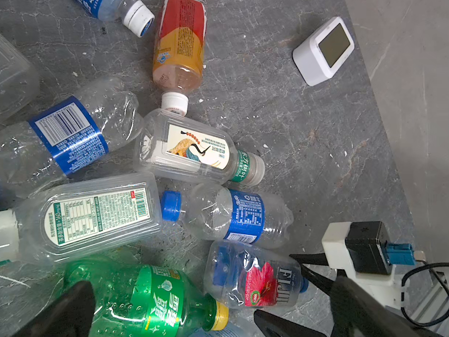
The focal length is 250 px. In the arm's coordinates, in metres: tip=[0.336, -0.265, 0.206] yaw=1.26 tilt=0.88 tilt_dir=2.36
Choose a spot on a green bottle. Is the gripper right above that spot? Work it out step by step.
Green bottle: at (152, 308)
Going straight down, the gripper lands at: (130, 263)
Error right in the picture ≈ 0.015 m
Error up in the picture ≈ -0.032 m
Picture right, in the arm's axes = (cos(yaw), sin(yaw)) = (cos(1.26), sin(1.26)) = (0.306, 0.952)
Picture up, in the arm's axes = (-sin(yaw), cos(yaw)) = (-0.952, 0.306)
Move = error right * picture right + error up * picture up = 0.015 * (0.306, 0.952) + (-0.032) * (-0.952, 0.306) = (0.035, 0.004) m
Target = tip + move = (0.336, -0.265) + (0.035, 0.004) = (0.371, -0.261) m
Distance to move = sqrt(0.035^2 + 0.004^2) = 0.035 m
Lined up (within 0.02 m)? 0.035 >= 0.02, so no
